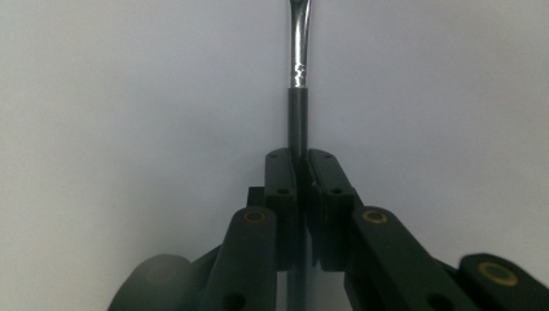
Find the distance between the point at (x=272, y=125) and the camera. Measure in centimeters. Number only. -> 10.8
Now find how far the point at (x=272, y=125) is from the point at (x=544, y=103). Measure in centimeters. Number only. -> 10.4
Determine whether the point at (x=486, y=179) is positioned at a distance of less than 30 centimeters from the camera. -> yes
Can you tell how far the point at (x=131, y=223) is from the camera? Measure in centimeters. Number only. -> 11.0
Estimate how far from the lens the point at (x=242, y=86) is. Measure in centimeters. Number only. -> 10.8
